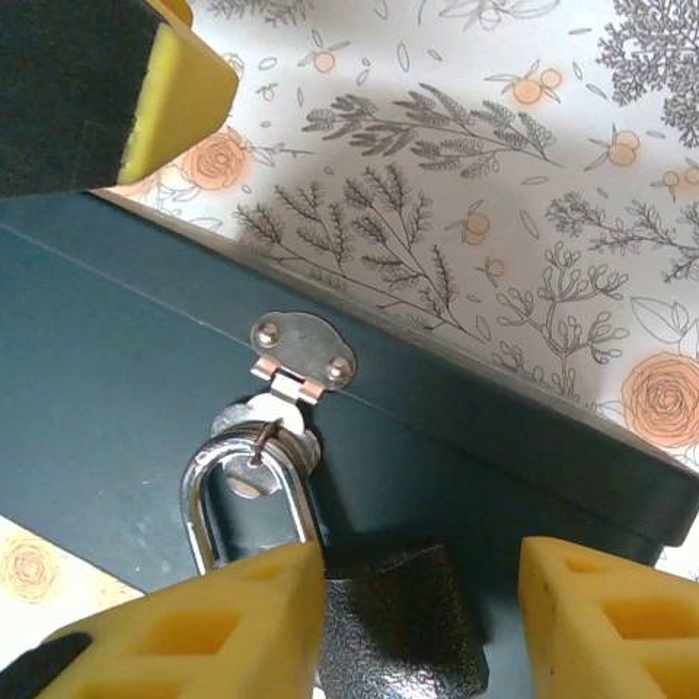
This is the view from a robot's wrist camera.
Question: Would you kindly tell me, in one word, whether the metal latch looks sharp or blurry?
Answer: Sharp

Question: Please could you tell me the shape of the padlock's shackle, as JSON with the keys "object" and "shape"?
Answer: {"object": "padlock shackle", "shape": "U-shaped"}

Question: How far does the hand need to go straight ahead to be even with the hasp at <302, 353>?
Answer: Around 30 millimeters.

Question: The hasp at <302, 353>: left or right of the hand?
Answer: Left.

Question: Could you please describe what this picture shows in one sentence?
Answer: A dark box with a metal latch and an open padlock hanging from it lies on a floral-patterned surface, with yellow gripper fingers in the foreground.

